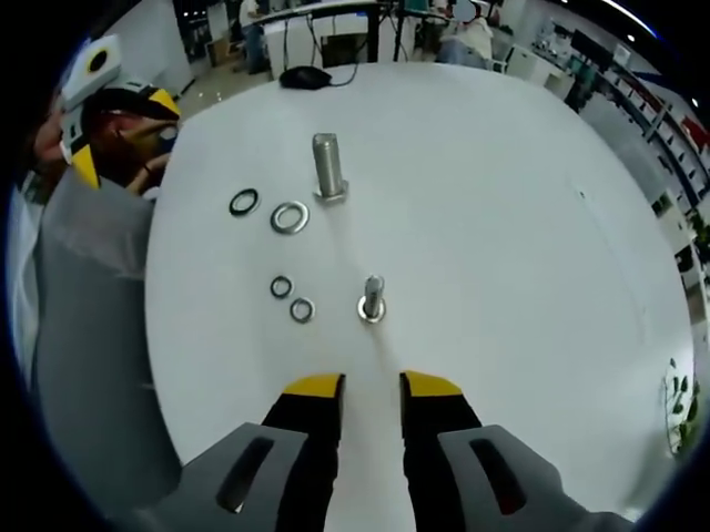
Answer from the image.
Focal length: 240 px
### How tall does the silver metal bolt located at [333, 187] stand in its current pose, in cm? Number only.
6.7

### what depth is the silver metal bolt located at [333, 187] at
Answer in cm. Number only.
19.0

